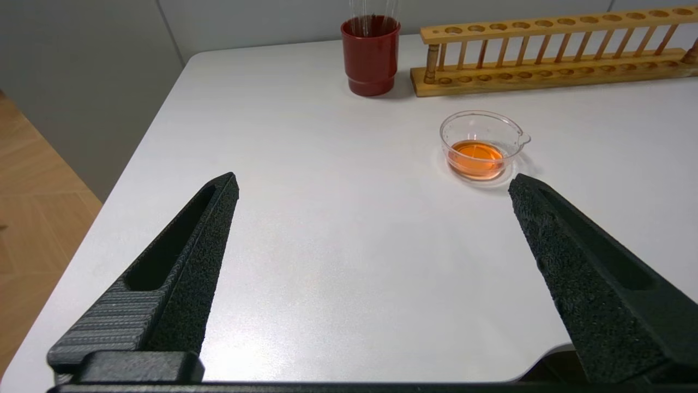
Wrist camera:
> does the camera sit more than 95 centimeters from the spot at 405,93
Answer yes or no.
No.
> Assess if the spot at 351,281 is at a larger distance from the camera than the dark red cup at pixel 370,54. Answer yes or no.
No.
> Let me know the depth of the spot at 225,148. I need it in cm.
45.5 centimeters.
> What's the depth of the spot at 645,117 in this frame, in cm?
43.8 centimeters from the camera.
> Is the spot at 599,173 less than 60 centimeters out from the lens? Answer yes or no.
Yes.
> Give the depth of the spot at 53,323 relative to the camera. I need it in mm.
Roughly 304 millimeters.
